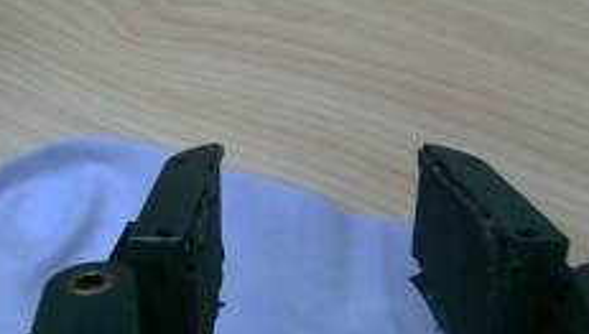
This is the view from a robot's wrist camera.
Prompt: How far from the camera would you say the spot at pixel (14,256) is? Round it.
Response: 18 cm

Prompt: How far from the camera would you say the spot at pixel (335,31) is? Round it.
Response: 24 cm

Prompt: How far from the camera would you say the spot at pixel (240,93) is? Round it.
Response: 22 cm

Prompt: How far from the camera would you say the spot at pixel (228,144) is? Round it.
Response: 21 cm

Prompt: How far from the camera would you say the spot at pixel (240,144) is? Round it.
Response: 21 cm

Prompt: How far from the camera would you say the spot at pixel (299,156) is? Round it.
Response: 20 cm

